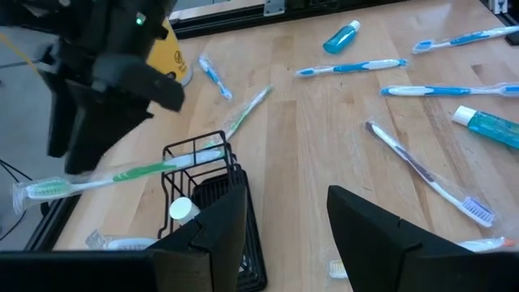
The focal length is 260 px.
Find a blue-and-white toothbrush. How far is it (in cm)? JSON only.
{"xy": [377, 64], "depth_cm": 45.5}
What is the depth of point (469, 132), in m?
0.345
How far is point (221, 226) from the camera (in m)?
0.070
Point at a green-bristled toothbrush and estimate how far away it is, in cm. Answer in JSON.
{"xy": [66, 190], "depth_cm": 21.4}
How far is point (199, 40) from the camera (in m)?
0.652
